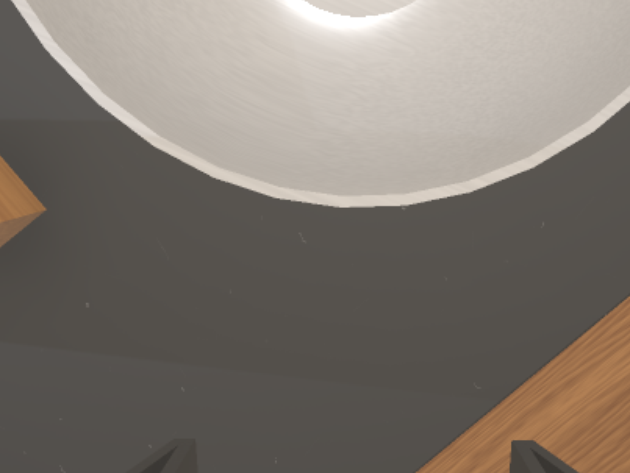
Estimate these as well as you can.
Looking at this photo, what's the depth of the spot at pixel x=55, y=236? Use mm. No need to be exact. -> The spot at pixel x=55, y=236 sits about 254mm away.
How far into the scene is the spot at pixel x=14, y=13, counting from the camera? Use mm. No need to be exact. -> 239mm from the camera.
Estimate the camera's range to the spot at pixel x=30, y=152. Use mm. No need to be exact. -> It's roughly 248mm from the lens.
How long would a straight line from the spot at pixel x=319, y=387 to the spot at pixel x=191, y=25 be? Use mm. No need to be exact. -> That's roughly 149mm.
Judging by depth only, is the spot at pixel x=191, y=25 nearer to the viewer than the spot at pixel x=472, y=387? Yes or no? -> Yes.
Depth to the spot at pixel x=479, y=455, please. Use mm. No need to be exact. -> It's roughly 1219mm from the lens.
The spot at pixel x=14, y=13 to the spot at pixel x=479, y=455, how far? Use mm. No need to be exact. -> Around 1203mm.
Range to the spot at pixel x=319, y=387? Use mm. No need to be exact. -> Roughly 259mm.
